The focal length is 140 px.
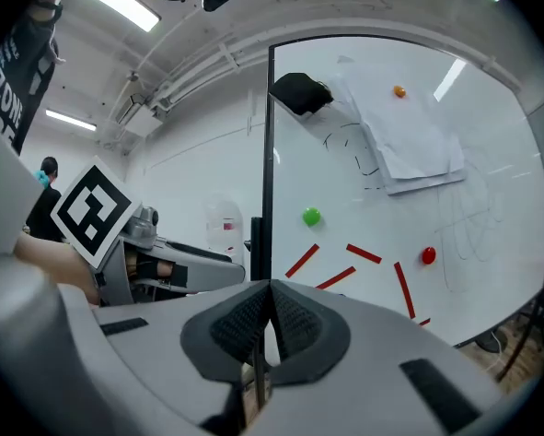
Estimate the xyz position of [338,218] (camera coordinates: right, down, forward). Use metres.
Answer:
(0.110, 0.002, 0.219)

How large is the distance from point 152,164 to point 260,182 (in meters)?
2.567

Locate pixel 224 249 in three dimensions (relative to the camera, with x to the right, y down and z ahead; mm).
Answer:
(-432, 286, 1204)

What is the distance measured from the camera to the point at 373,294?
0.627ft

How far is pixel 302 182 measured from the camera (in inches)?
9.50

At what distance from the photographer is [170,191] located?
1826 millimetres

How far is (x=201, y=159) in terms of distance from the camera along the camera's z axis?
1605 millimetres

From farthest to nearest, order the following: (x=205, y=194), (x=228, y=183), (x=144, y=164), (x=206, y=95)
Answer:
(x=144, y=164) > (x=206, y=95) > (x=205, y=194) > (x=228, y=183)

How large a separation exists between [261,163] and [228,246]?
2.788ft

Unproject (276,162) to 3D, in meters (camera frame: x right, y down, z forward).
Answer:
(0.009, -0.108, 0.259)

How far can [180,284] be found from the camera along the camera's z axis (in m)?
0.106

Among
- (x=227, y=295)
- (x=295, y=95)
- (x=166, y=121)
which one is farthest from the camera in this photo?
(x=166, y=121)

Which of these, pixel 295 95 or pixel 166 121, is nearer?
pixel 295 95

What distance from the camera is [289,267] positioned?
0.244 metres

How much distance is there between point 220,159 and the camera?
1483 millimetres

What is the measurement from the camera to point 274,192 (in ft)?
0.847

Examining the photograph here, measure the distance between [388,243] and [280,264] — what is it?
0.191 metres

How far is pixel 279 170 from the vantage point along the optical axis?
0.842ft

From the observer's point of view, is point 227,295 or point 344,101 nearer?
point 227,295

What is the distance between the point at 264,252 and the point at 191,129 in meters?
2.384

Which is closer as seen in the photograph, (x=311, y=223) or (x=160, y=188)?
(x=311, y=223)

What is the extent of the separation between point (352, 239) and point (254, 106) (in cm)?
180.5

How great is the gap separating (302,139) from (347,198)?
140 mm
